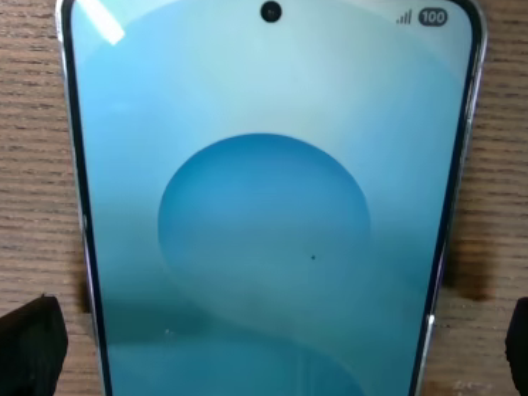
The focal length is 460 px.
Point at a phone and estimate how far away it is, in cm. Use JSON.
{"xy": [273, 91], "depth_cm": 8.2}
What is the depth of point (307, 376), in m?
0.104
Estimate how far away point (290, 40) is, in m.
0.079
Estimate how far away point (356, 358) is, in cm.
10.3
